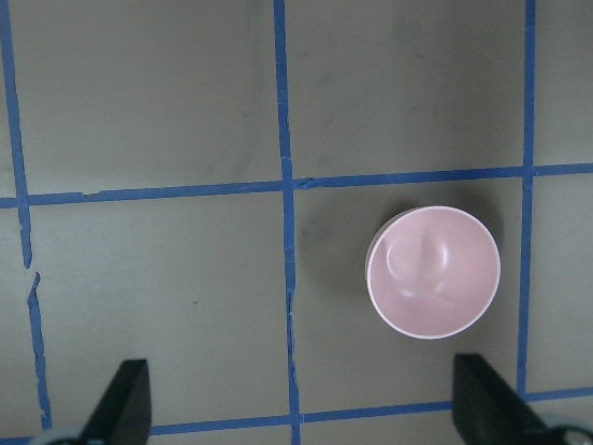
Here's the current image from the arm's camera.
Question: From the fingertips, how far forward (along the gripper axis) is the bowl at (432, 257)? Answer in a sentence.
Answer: Along where the gripper points, the separation between its tips and the bowl at (432, 257) is 31.8 cm.

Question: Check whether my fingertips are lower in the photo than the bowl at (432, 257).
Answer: Yes.

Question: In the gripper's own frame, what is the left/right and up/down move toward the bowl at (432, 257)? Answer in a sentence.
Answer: The sideways and vertical offset from the gripper's axis to the bowl at (432, 257) is 15.0 cm to the right and 4.1 cm down.

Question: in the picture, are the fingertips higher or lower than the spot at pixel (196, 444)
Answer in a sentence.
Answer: The fingertips are higher in the picture.

